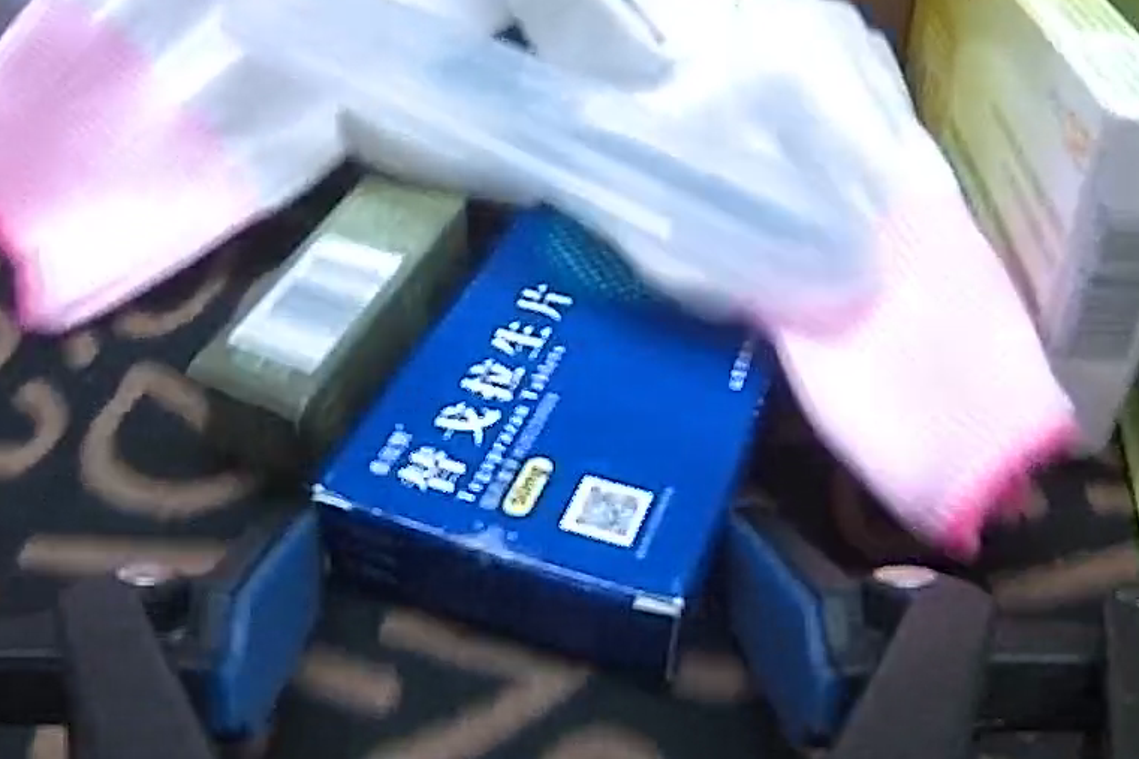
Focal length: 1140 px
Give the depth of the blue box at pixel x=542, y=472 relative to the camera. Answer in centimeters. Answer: I'd say 16 cm.
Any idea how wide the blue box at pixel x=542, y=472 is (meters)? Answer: 0.05 m wide.
